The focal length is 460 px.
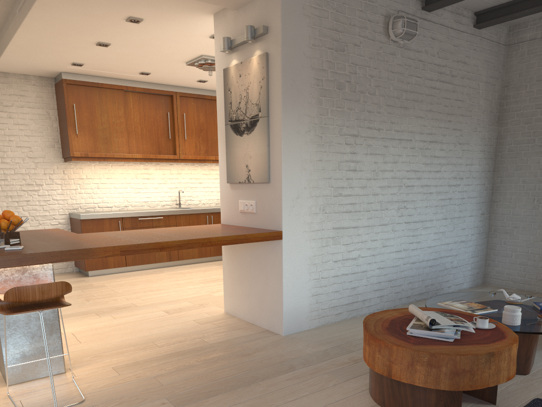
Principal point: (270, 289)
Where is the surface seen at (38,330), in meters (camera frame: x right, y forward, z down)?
(-1.59, 3.15, 0.28)

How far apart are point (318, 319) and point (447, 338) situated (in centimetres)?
182

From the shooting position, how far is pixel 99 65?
235 inches

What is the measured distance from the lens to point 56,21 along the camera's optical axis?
435 cm

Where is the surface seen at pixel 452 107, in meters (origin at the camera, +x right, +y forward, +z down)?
(1.95, 4.95, -1.95)

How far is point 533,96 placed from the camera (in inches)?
205

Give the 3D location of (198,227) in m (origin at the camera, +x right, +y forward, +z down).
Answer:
(-0.67, 4.30, -0.58)

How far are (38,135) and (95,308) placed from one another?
316 centimetres

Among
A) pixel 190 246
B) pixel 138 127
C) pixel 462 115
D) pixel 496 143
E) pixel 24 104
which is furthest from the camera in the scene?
pixel 138 127

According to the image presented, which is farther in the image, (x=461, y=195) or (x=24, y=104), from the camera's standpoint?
(x=24, y=104)

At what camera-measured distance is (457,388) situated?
238cm

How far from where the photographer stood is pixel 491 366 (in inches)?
94.3

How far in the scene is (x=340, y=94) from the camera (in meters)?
3.97

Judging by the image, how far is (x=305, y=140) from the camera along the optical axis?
12.6 ft

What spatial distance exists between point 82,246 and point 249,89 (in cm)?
196

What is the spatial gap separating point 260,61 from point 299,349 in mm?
2340

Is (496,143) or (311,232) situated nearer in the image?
(311,232)

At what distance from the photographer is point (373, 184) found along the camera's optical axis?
441cm

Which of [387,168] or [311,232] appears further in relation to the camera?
[387,168]

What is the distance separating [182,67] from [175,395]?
480 cm

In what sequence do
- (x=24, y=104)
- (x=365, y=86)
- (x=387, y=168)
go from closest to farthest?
(x=365, y=86) → (x=387, y=168) → (x=24, y=104)

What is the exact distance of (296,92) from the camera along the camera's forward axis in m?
3.69

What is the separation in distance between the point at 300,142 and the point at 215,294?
239 cm
